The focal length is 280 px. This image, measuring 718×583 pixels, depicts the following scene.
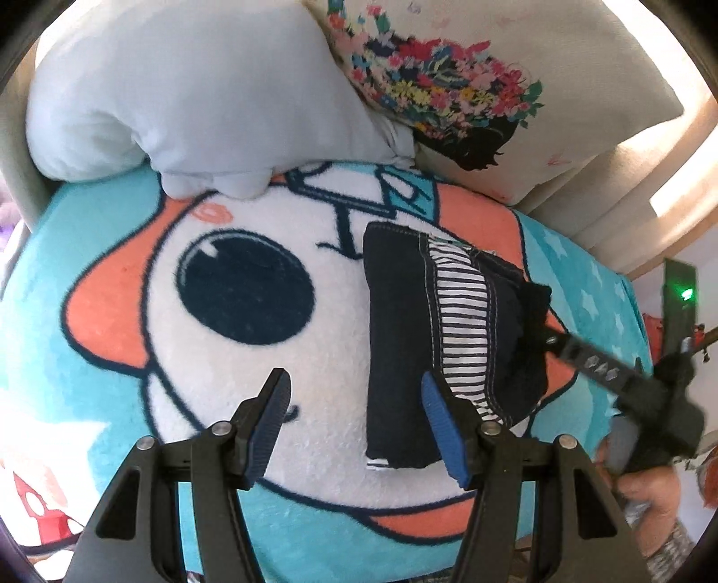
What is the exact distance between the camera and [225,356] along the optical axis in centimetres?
16.2

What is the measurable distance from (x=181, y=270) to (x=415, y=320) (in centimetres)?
16.9

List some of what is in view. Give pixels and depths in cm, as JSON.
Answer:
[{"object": "cartoon blanket", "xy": [278, 358], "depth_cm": 17.2}, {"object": "floral cushion", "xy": [453, 85], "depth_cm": 15.5}, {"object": "pale blue pillow", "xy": [193, 98], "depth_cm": 12.8}, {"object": "dark navy pants", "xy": [399, 323], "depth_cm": 16.1}]

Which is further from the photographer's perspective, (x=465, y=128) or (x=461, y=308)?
(x=465, y=128)

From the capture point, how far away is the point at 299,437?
0.15m

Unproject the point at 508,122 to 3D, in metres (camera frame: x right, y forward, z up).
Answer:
(0.130, 0.172, 0.152)

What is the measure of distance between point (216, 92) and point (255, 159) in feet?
0.24

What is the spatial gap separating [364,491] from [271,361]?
108mm

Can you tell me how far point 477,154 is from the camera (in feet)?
0.74

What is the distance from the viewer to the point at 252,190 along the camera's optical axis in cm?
21.6

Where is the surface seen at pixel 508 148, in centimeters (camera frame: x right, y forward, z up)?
(14.4, 20.3, 14.5)

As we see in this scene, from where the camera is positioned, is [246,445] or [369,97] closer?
[246,445]

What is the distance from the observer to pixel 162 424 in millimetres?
129

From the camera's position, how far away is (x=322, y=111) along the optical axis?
0.19 metres

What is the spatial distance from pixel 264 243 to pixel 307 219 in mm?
44

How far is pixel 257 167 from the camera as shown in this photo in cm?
20.8

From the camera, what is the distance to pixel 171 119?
0.441 ft

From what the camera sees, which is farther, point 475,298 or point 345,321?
point 345,321
